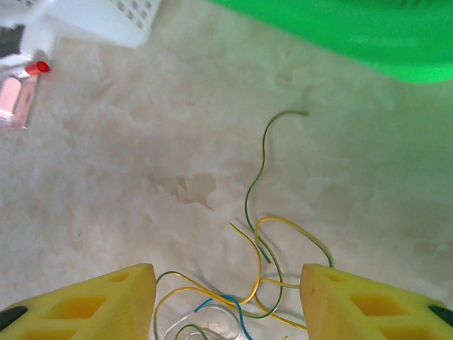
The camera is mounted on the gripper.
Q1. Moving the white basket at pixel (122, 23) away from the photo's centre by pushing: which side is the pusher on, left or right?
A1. right

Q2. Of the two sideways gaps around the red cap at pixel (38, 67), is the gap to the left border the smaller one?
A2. yes

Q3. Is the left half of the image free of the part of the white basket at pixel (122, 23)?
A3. no

